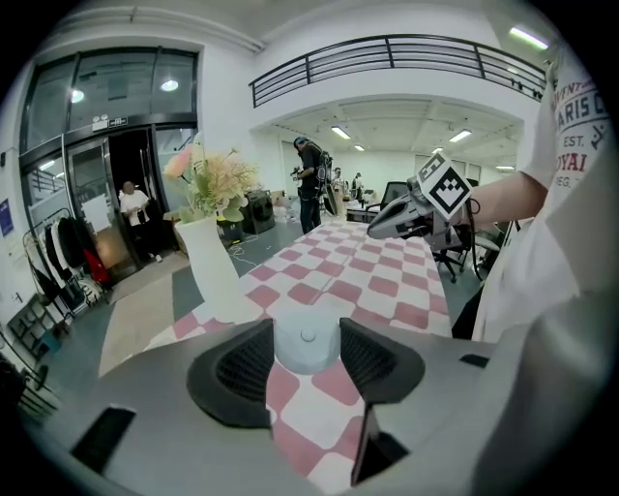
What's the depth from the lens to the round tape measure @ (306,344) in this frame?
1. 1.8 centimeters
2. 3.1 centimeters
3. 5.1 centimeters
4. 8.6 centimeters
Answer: 4
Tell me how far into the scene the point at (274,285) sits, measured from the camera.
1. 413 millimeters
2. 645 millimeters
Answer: 1
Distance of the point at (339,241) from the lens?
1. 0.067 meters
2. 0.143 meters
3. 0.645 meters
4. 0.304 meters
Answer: 3
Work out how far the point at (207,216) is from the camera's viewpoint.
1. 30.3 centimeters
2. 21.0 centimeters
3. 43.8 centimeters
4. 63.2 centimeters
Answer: 2
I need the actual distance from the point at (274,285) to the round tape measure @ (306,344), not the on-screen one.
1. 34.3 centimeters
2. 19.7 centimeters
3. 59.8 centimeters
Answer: 1
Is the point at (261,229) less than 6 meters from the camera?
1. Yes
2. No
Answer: 1
